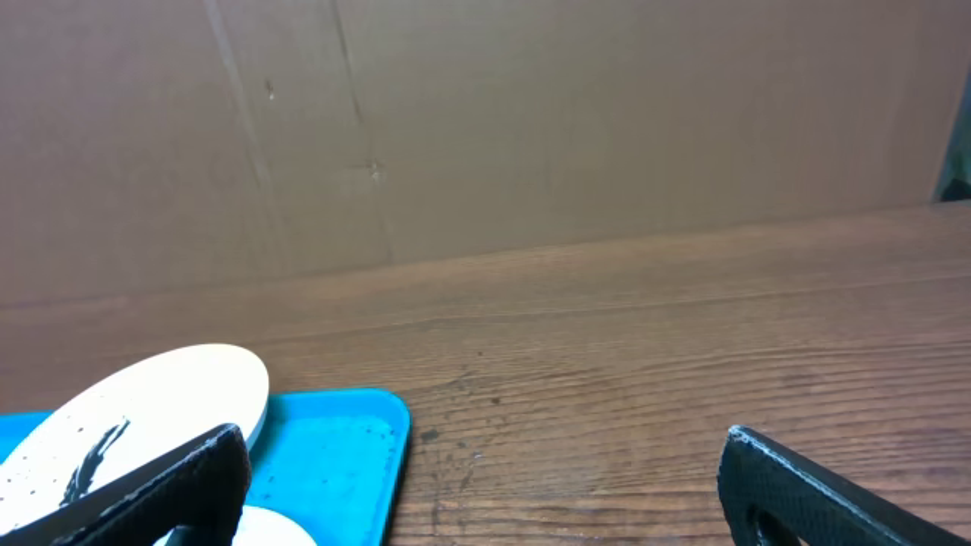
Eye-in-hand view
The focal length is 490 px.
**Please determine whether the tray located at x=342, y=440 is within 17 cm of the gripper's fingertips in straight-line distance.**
no

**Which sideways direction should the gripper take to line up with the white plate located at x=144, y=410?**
left

